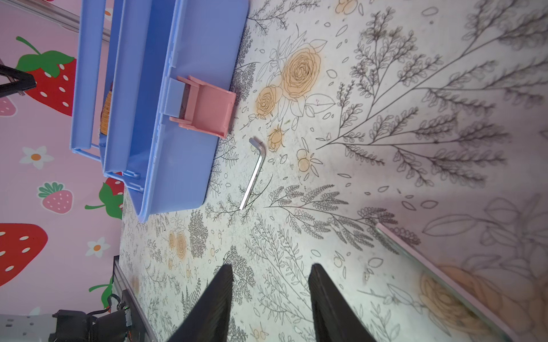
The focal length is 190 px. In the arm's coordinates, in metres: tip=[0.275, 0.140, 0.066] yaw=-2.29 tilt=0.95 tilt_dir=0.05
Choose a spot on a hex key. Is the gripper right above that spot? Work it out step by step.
Hex key: pixel (255, 174)
Going straight down, the gripper lands at: (324, 253)
Error right in the image ≈ -0.067 m
Error up in the image ≈ 0.057 m
Image right, in the arm's axes = (cos(yaw), sin(yaw)) = (cos(-2.29), sin(-2.29)) = (-0.659, -0.752)
Image up, in the arm's axes = (-sin(yaw), cos(yaw)) = (0.752, -0.659)
Move = error right × image right + error up × image up = -0.067 × (-0.659, -0.752) + 0.057 × (0.752, -0.659) = (0.087, 0.013) m
Target = tip + move = (0.275, 0.140) + (0.087, 0.013) = (0.362, 0.153) m
Length of the move = √(0.087² + 0.013²) = 0.088 m
Lined up (within 0.02 m)? 0.088 ≥ 0.02, so no
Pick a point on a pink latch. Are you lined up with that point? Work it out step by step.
Pink latch: pixel (204, 109)
Going straight down, the gripper lands at: (324, 253)
Error right in the image ≈ -0.113 m
Error up in the image ≈ 0.124 m
Image right, in the arm's axes = (cos(yaw), sin(yaw)) = (cos(-2.29), sin(-2.29)) = (-0.659, -0.752)
Image up, in the arm's axes = (-sin(yaw), cos(yaw)) = (0.752, -0.659)
Move = error right × image right + error up × image up = -0.113 × (-0.659, -0.752) + 0.124 × (0.752, -0.659) = (0.168, 0.003) m
Target = tip + move = (0.275, 0.140) + (0.168, 0.003) = (0.443, 0.143) m
Length of the move = √(0.168² + 0.003²) = 0.168 m
Lined up (within 0.02 m)? 0.168 ≥ 0.02, so no
